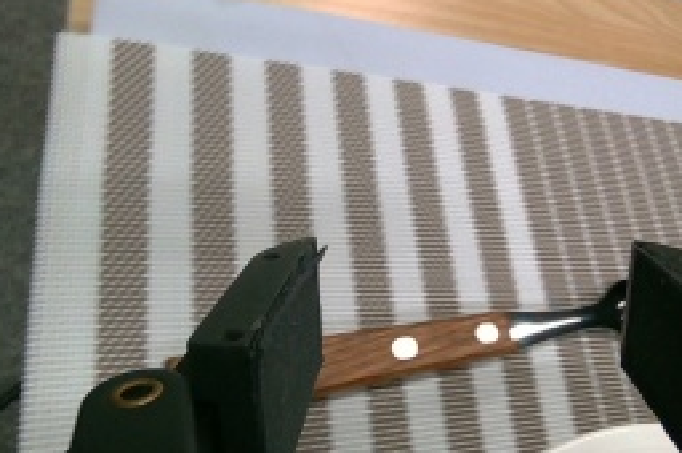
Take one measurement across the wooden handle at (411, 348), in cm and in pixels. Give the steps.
True size: about 1.2 cm
Opposite edges: (407, 327), (417, 371)
Size in pixels = sqrt((417 - 407)^2 + (371 - 327)^2) = 45 px
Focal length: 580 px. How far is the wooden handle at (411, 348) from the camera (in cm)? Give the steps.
Depth = focal length * true size / size in pixels = 580 * 1.2 / 45 = 15.5 cm
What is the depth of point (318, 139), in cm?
18.5
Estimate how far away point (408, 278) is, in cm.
17.9
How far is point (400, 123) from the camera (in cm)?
20.0
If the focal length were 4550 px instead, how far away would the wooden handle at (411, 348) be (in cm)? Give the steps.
Depth = focal length * true size / size in pixels = 4550 * 1.2 / 45 = 121.3 cm
